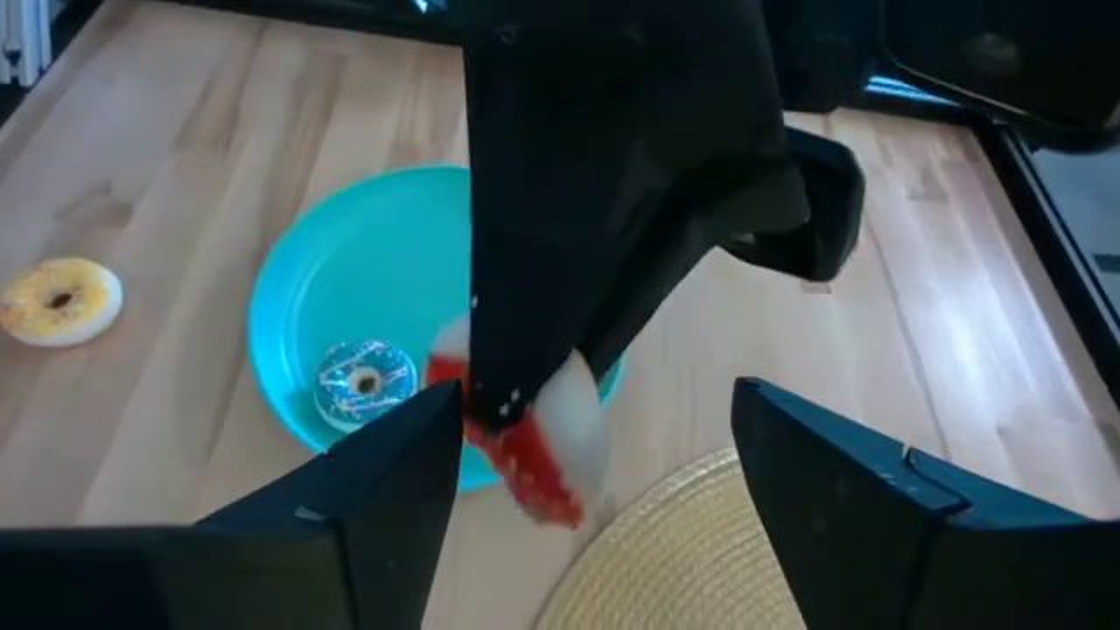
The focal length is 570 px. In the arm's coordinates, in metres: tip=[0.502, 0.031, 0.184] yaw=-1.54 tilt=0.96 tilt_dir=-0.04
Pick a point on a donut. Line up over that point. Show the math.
Donut: at (525, 459)
Spot straight below the gripper: (539, 579)
Offset right in the image ≈ -0.016 m
Offset up in the image ≈ -0.011 m, ignoring height (the point only appears above the landing spot because of the viewpoint)
Image right, in the arm's axes = (cos(yaw), sin(yaw)) = (cos(-1.54), sin(-1.54)) = (0.031, -1.000)
Image up, in the arm's axes = (-sin(yaw), cos(yaw)) = (1.000, 0.031)
Move = offset right · image right + offset up · image up = -0.016 · (0.031, -1.000) + (-0.011) · (1.000, 0.031) = (-0.011, 0.016) m
Target = tip + move = (0.502, 0.031) + (-0.011, 0.016) = (0.491, 0.047) m
Distance to move = √((-0.011)² + 0.016²) = 0.019 m
Already lined up (within 0.02 m)? 0.019 < 0.02, so yes
